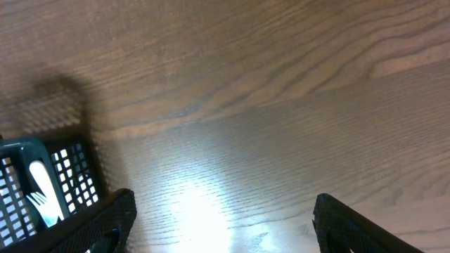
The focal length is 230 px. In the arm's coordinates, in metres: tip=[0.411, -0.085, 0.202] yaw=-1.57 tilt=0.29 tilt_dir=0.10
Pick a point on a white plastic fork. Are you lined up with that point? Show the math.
White plastic fork: at (44, 206)
Where the gripper would land: (228, 129)
Error right in the image ≈ -0.265 m
Error up in the image ≈ -0.115 m
Image right, in the arm's axes = (cos(yaw), sin(yaw)) = (cos(-1.57), sin(-1.57)) = (0.001, -1.000)
Image up, in the arm's axes = (-sin(yaw), cos(yaw)) = (1.000, 0.001)
Move = error right × image right + error up × image up = -0.265 × (0.001, -1.000) + (-0.115) × (1.000, 0.001) = (-0.115, 0.265) m
Target = tip + move = (0.411, -0.085) + (-0.115, 0.265) = (0.296, 0.180) m
Distance to move = √((-0.115)² + 0.265²) = 0.289 m
Lined up (within 0.02 m)? 0.289 ≥ 0.02, so no
